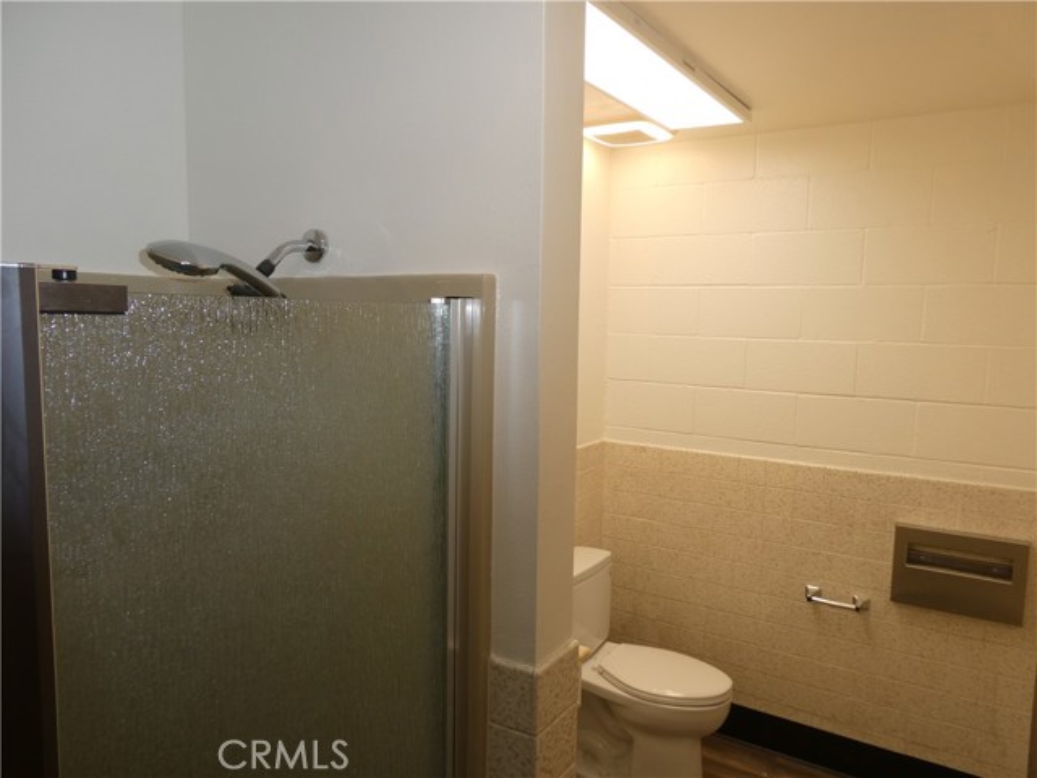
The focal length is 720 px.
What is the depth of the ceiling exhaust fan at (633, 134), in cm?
275.2
